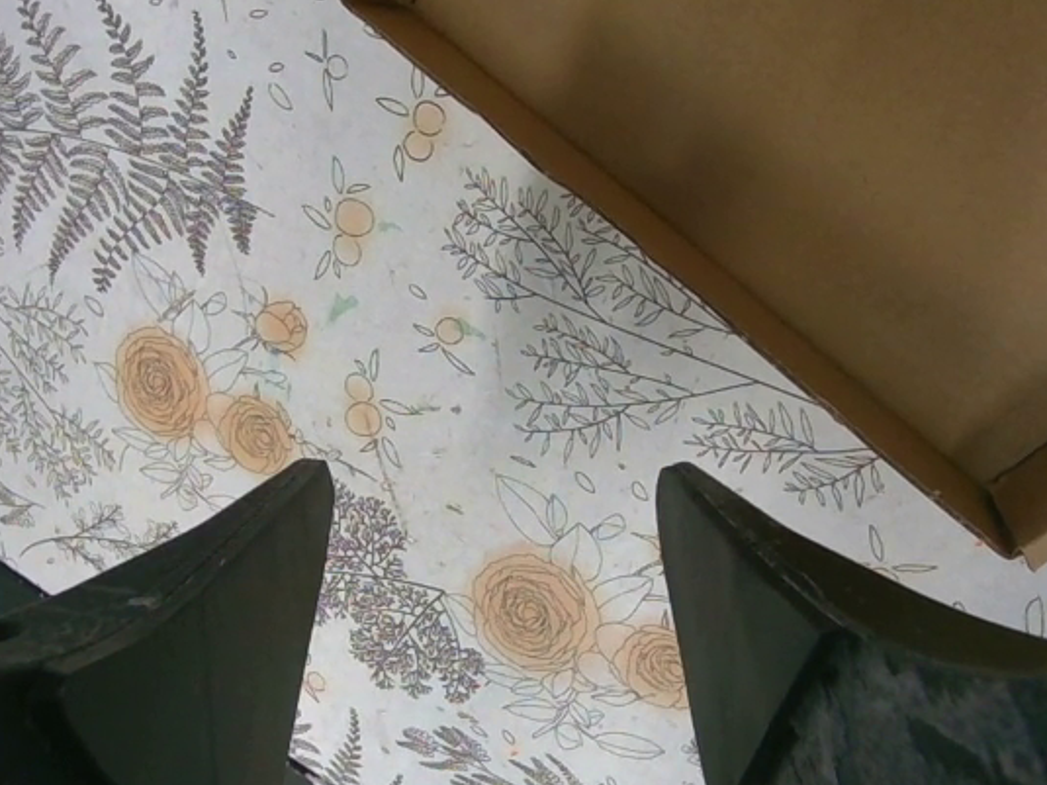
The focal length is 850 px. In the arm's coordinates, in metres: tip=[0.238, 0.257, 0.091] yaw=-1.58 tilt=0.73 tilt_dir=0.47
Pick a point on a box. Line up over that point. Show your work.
Box: at (930, 110)
Going straight down, the gripper lands at: (619, 370)
Error right in the picture ~ 0.068 m
Error up in the picture ~ 0.065 m
Picture right, in the arm's axes = (cos(yaw), sin(yaw)) = (cos(-1.58), sin(-1.58)) = (-0.009, -1.000)
Picture up, in the arm's axes = (-sin(yaw), cos(yaw)) = (1.000, -0.009)
Move = error right * picture right + error up * picture up = 0.068 * (-0.009, -1.000) + 0.065 * (1.000, -0.009) = (0.064, -0.069) m
Target = tip + move = (0.238, 0.257) + (0.064, -0.069) = (0.302, 0.188) m
Length of the move = sqrt(0.064**2 + (-0.069)**2) = 0.094 m
Lined up already (within 0.02 m)? 0.094 >= 0.02, so no
